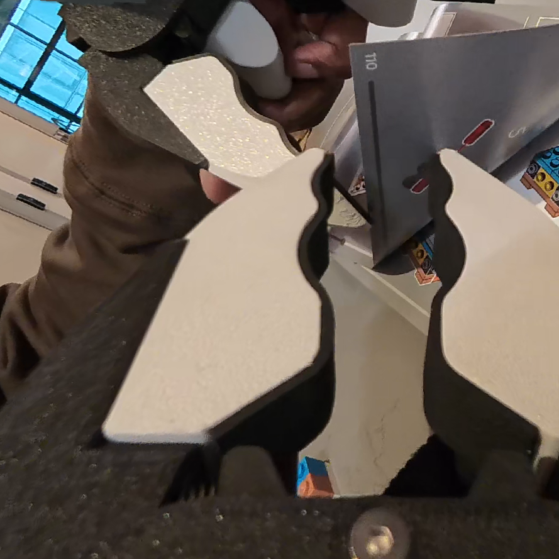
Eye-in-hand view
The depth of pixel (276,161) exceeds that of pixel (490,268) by 7.6 centimeters.
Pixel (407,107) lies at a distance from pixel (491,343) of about 7.3 centimeters.
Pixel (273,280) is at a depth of 8.9 centimeters.
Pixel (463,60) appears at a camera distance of 11.5 centimeters.
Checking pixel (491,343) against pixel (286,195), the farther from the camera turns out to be pixel (286,195).
